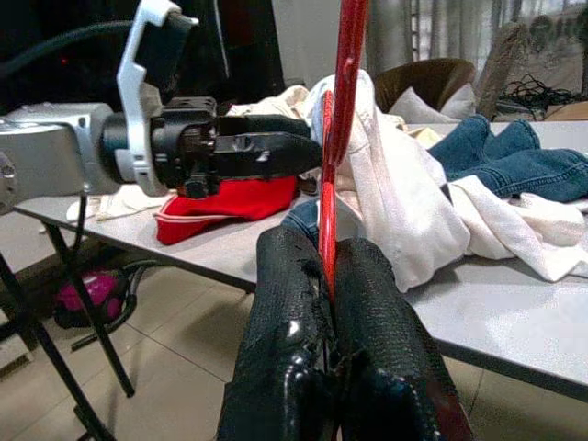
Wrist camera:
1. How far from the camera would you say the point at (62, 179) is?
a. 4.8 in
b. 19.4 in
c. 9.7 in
c. 9.7 in
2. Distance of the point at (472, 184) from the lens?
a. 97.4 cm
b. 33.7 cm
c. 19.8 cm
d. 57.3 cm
b. 33.7 cm
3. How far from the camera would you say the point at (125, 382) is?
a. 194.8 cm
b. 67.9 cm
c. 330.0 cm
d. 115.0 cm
d. 115.0 cm
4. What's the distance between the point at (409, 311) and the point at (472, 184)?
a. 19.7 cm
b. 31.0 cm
b. 31.0 cm
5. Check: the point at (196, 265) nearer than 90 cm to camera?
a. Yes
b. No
a. Yes
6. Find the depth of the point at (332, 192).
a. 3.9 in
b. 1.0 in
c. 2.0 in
a. 3.9 in
